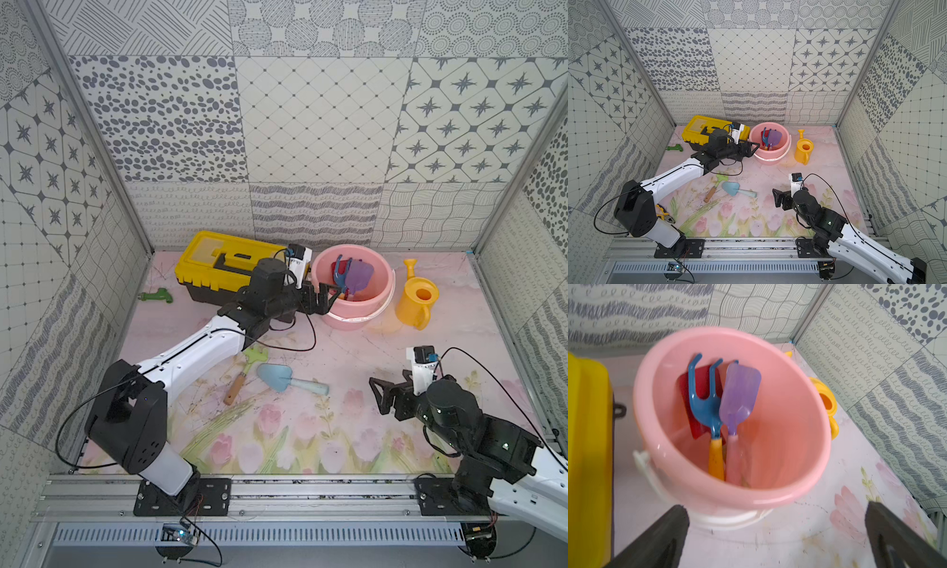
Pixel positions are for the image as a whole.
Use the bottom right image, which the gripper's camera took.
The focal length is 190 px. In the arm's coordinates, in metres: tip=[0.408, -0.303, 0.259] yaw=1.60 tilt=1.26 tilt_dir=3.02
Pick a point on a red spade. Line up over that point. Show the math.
Red spade: at (699, 379)
Spot straight below the gripper: (700, 566)
Offset right in the picture ~ -0.069 m
Offset up in the picture ~ 0.173 m
Picture right, in the arm's axes = (cos(yaw), sin(yaw)) = (cos(1.60), sin(1.60)) = (-0.029, 1.000)
Picture up, in the arm's axes = (-sin(yaw), cos(yaw)) = (-1.000, -0.029)
Move = offset right * picture right + offset up * picture up = -0.069 * (-0.029, 1.000) + 0.173 * (-1.000, -0.029) = (-0.171, -0.074) m
Target = tip + move = (0.408, -0.303) + (-0.171, -0.074) = (0.237, -0.377) m
Distance to move = sqrt((-0.171)**2 + (-0.074)**2) = 0.186 m
Lined up to begin with (within 0.02 m)? 0.186 >= 0.02, so no
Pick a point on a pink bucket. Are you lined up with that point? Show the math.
Pink bucket: at (744, 497)
Spot straight below the gripper: (700, 566)
Offset right in the picture ~ -0.002 m
Offset up in the picture ~ 0.025 m
Picture right, in the arm's axes = (cos(yaw), sin(yaw)) = (cos(1.60), sin(1.60)) = (-0.029, 1.000)
Picture up, in the arm's axes = (-sin(yaw), cos(yaw)) = (-1.000, -0.029)
Move = offset right * picture right + offset up * picture up = -0.002 * (-0.029, 1.000) + 0.025 * (-1.000, -0.029) = (-0.025, -0.003) m
Target = tip + move = (0.408, -0.303) + (-0.025, -0.003) = (0.383, -0.306) m
Distance to move = sqrt((-0.025)**2 + (-0.003)**2) = 0.025 m
Lined up (within 0.02 m)? 0.025 >= 0.02, so no
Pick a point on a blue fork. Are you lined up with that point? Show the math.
Blue fork: at (705, 403)
Spot straight below the gripper: (700, 566)
Offset right in the picture ~ -0.053 m (measured parallel to the ground, though from here the point appears right of the landing spot)
Offset up in the picture ~ 0.153 m
Picture right, in the arm's axes = (cos(yaw), sin(yaw)) = (cos(1.60), sin(1.60)) = (-0.029, 1.000)
Picture up, in the arm's axes = (-sin(yaw), cos(yaw)) = (-1.000, -0.029)
Move = offset right * picture right + offset up * picture up = -0.053 * (-0.029, 1.000) + 0.153 * (-1.000, -0.029) = (-0.151, -0.057) m
Target = tip + move = (0.408, -0.303) + (-0.151, -0.057) = (0.257, -0.360) m
Distance to move = sqrt((-0.151)**2 + (-0.057)**2) = 0.161 m
Lined up (within 0.02 m)? 0.161 >= 0.02, so no
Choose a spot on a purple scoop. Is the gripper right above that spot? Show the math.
Purple scoop: at (740, 388)
Spot straight below the gripper: (700, 566)
Offset right in the picture ~ -0.014 m (measured parallel to the ground, though from here the point appears right of the landing spot)
Offset up in the picture ~ 0.181 m
Picture right, in the arm's axes = (cos(yaw), sin(yaw)) = (cos(1.60), sin(1.60)) = (-0.029, 1.000)
Picture up, in the arm's axes = (-sin(yaw), cos(yaw)) = (-1.000, -0.029)
Move = offset right * picture right + offset up * picture up = -0.014 * (-0.029, 1.000) + 0.181 * (-1.000, -0.029) = (-0.181, -0.019) m
Target = tip + move = (0.408, -0.303) + (-0.181, -0.019) = (0.227, -0.322) m
Distance to move = sqrt((-0.181)**2 + (-0.019)**2) = 0.182 m
Lined up (within 0.02 m)? 0.182 >= 0.02, so no
